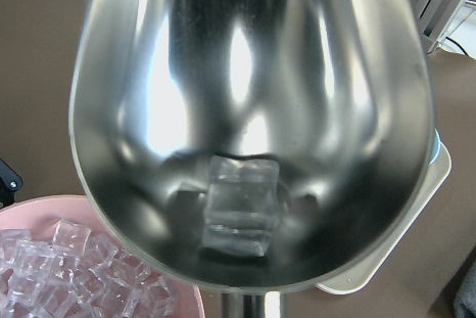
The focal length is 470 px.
**How wide is the ice at (242, 212), so I know how far to open the claw?**
Approximately 21 mm.

